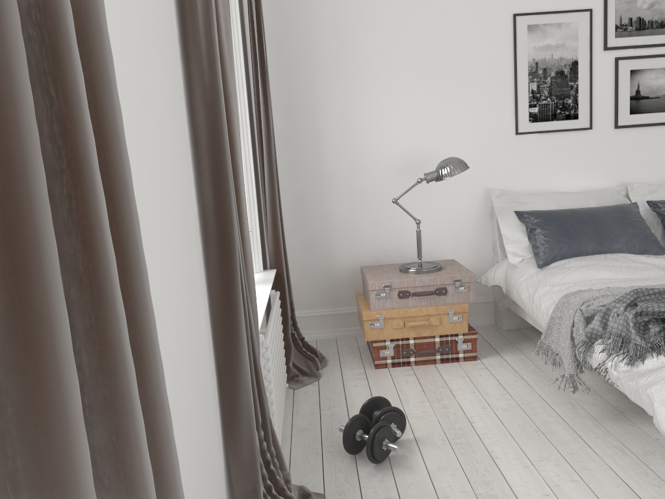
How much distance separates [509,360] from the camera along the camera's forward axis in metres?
3.52

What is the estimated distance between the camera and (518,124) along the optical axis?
4.04 meters

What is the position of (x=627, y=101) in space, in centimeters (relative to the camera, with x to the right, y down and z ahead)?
(208, -104, 405)

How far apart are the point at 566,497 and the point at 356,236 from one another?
2.34 meters

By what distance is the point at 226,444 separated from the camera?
1.73m

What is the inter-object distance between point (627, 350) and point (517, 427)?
65cm

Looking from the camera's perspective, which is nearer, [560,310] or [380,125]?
[560,310]

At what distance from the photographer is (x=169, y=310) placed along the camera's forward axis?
124cm

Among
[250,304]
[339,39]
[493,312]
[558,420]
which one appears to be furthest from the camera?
[493,312]

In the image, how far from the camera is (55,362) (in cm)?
33

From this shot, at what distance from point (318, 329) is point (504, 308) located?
1.32 meters

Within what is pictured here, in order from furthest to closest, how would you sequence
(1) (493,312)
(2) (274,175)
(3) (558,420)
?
1. (1) (493,312)
2. (2) (274,175)
3. (3) (558,420)

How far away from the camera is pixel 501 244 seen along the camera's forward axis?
404cm

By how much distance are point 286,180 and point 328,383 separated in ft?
4.80

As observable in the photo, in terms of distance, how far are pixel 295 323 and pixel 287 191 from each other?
96cm

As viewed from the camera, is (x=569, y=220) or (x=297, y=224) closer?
(x=569, y=220)

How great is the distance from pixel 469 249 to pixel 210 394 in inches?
115

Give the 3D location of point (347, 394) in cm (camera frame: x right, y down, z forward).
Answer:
(8, 80, 321)

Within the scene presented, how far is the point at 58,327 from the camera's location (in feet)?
1.11

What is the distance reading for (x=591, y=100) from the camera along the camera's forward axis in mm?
4033

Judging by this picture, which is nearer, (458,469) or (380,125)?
(458,469)

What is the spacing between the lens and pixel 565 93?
4.02 m

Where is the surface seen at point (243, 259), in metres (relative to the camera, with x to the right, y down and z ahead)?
(-0.30, 0.03, 1.93)
